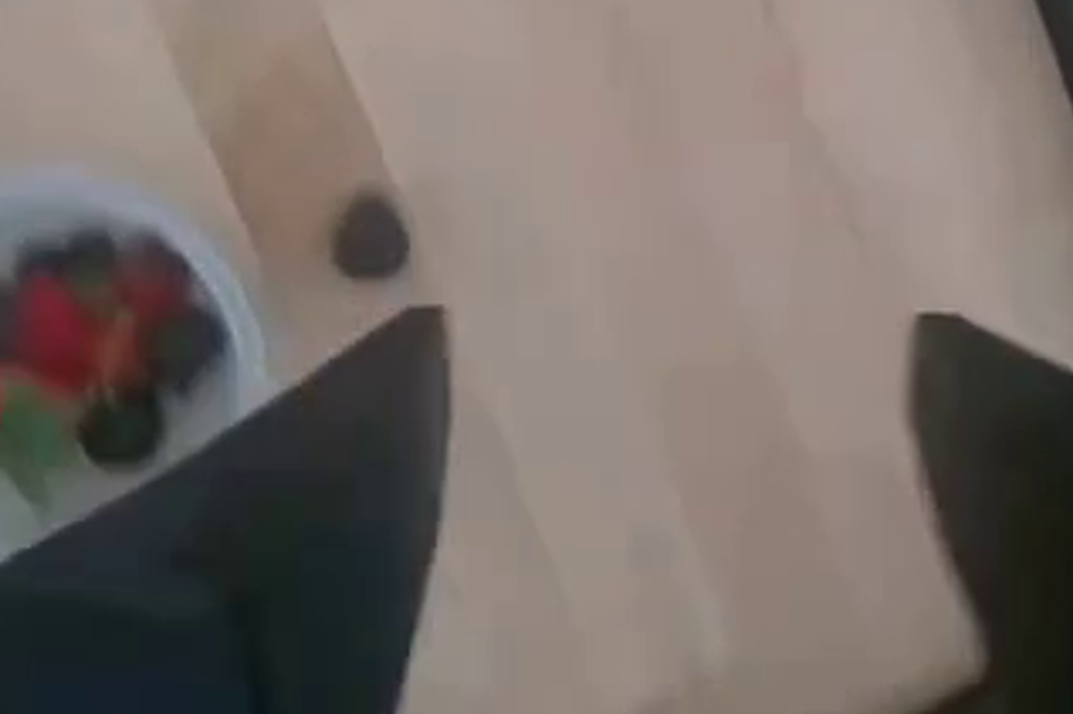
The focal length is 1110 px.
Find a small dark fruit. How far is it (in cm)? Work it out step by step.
Pixel: (184, 346)
Edges: (153, 375), (213, 315)
Span in pixels = √((213 − 153)² + (375 − 315)²) = 85 px
True span ≈ 2.5 cm
Distance from the camera = focal length × true span / span in pixels = 1110 × 2.5 / 85 = 32.6 cm
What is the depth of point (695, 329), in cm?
37.3
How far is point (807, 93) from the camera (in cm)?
38.1
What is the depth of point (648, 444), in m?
0.37
